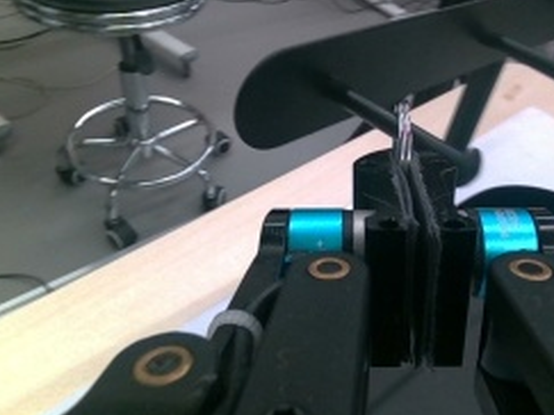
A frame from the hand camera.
Operator: the depth at the black rack near (443, 42)?
Robot: about 5.2 in
Operator: What's the camera's distance to pixel (183, 60)?
Robot: about 62.6 in
Operator: Need depth of pixel (518, 174) from the camera.
Robot: about 15.2 in
